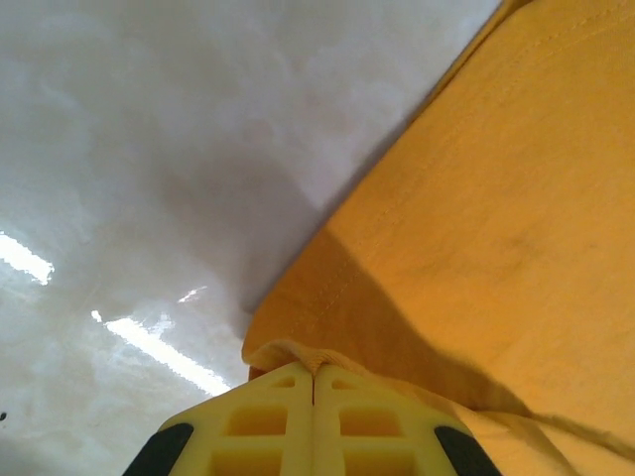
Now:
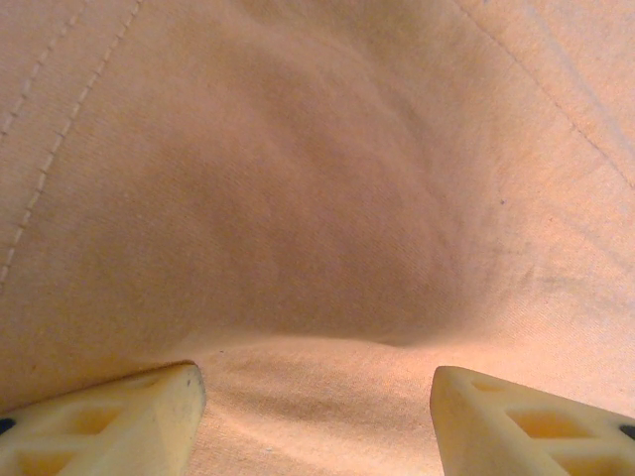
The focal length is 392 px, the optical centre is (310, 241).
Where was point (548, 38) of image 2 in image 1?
out of view
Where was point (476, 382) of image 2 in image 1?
on the gripper
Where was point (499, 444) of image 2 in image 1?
on the gripper
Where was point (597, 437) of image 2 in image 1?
on the gripper
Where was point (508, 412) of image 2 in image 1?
on the gripper
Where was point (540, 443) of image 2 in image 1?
on the gripper
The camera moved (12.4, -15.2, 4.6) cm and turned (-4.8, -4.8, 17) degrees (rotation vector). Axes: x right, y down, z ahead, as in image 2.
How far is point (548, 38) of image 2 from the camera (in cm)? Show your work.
Match in image 1: out of view, so can't triangulate
Estimated depth ≈ 10.3 cm
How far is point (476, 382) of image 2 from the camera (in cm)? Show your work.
Match in image 1: it moves with the camera, so can't triangulate
Estimated depth ≈ 8.1 cm
